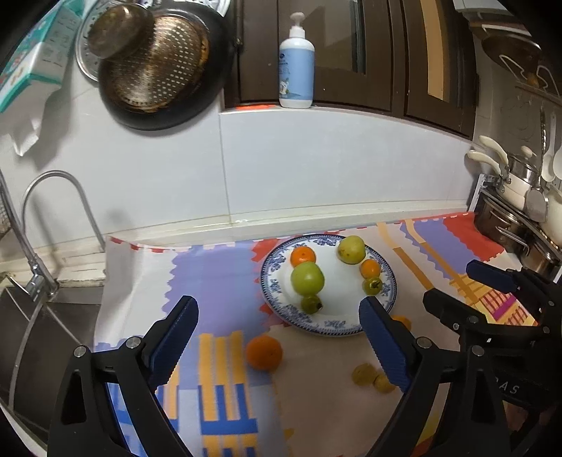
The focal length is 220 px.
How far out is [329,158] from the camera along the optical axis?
14.09 inches

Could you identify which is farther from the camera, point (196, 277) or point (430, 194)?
point (430, 194)

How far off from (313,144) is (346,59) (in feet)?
0.747

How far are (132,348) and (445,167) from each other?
2.085 feet

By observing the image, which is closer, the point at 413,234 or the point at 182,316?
the point at 182,316

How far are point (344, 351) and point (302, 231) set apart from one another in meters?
0.245

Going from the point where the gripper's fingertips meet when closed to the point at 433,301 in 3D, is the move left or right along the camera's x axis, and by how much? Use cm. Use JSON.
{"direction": "right", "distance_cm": 10.7}

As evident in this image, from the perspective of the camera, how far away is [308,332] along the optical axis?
256 mm

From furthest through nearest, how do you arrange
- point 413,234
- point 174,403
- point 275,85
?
point 413,234 → point 275,85 → point 174,403

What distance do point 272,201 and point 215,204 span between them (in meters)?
0.104

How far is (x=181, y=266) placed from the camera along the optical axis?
1.166 ft

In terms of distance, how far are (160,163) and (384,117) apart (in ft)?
1.369

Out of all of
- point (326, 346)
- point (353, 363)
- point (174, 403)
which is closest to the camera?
point (174, 403)

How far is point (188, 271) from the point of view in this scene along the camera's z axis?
0.346 m

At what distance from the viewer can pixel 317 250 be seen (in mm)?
384

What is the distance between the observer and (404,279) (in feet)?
1.058

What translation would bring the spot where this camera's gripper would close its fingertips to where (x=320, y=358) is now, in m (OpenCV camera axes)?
(0.050, 0.106, 0.094)

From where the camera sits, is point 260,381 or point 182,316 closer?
point 182,316

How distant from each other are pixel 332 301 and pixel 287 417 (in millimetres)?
171

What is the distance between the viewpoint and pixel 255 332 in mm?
257

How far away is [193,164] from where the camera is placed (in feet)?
1.049

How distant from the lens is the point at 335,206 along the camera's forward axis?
41.7 centimetres

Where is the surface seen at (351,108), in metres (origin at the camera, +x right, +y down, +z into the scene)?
(0.149, -0.265, 0.364)

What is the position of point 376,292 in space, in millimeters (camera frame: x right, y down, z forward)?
(144, 78, 287)

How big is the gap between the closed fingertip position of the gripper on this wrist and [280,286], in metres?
0.186

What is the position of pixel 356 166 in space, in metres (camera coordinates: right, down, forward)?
(0.148, -0.137, 0.375)

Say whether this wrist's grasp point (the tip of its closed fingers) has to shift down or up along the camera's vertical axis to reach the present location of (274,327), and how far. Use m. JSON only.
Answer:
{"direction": "down", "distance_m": 0.081}
